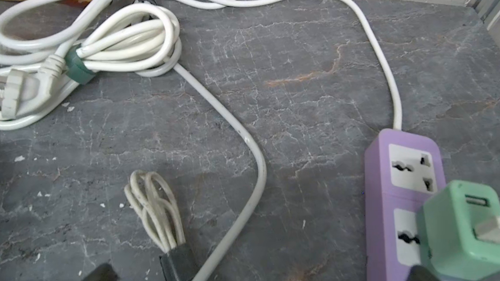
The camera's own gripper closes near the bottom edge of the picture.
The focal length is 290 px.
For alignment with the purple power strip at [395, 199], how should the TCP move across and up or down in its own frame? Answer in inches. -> 3.5 in to the right, 2.2 in down
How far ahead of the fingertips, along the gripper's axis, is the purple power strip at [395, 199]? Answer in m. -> approx. 0.095 m
